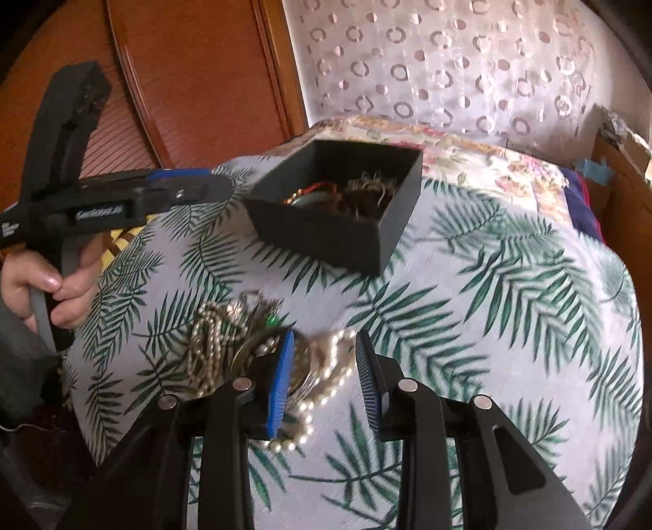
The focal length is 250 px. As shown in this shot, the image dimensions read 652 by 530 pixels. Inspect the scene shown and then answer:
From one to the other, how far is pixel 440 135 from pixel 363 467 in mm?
1324

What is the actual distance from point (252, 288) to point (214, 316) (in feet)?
0.135

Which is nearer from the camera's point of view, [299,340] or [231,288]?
[299,340]

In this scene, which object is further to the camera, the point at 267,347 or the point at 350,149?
the point at 350,149

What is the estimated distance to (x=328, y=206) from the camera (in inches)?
10.04

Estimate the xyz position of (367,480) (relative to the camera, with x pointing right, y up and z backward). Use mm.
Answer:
(24, -116, -105)

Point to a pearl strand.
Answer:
(326, 375)

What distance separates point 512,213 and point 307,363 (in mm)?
257

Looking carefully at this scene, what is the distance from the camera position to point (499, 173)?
76.1 cm

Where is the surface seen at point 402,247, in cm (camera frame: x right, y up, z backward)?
(6.7, 2.4, -21.0)

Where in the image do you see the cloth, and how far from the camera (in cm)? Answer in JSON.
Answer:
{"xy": [509, 285], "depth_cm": 16.3}

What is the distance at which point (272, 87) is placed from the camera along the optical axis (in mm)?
990

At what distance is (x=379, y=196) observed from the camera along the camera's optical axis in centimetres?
24.8

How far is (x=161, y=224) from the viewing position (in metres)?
0.325

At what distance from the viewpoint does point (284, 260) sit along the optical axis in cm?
22.5

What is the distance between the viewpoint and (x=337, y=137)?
1.061 m

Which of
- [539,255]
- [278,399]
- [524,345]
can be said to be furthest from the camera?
[539,255]

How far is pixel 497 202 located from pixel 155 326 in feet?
1.269

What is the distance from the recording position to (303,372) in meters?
0.143
